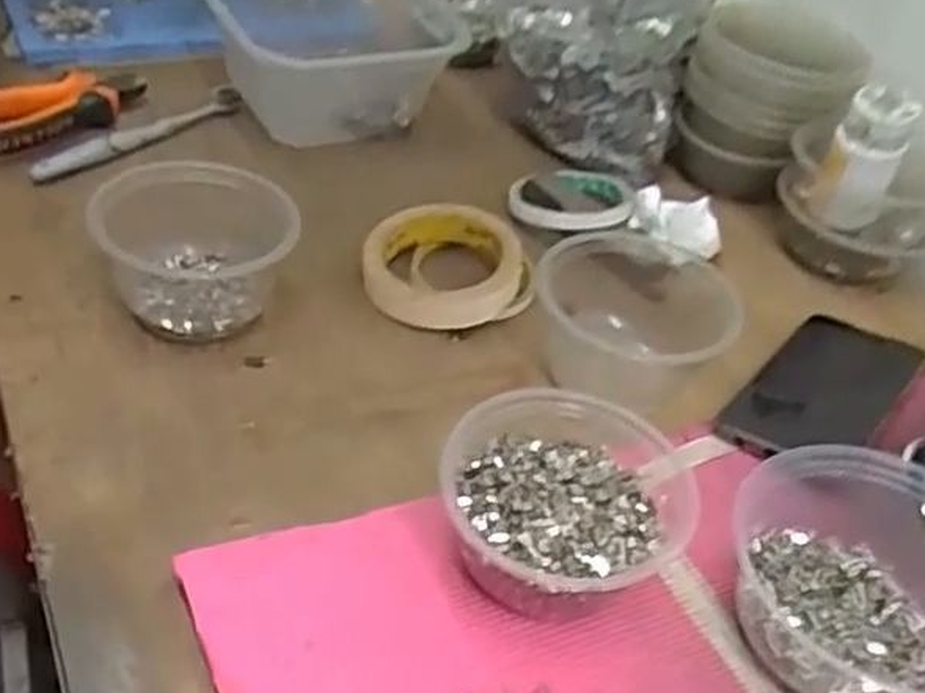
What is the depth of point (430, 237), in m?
0.614
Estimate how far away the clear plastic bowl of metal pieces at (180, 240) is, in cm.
58.2
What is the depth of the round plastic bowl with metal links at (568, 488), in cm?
47.2
